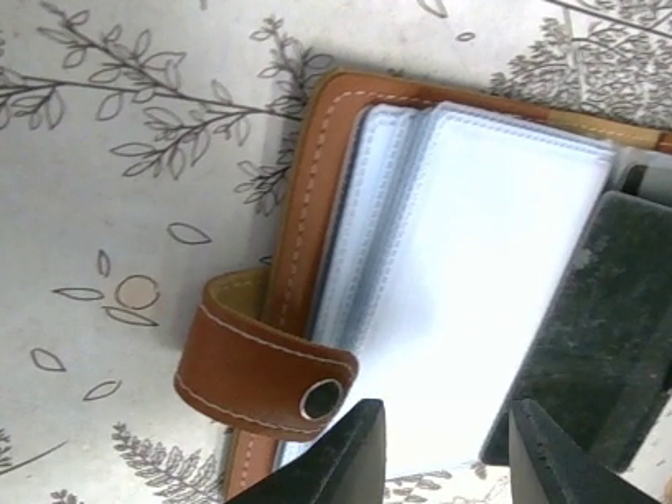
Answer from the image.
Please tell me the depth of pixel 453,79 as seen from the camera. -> ~15 cm
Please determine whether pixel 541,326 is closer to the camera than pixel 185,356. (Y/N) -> N
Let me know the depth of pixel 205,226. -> ~14 cm
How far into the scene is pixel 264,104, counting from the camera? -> ~13 cm
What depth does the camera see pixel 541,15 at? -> ~15 cm
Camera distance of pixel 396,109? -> ~13 cm
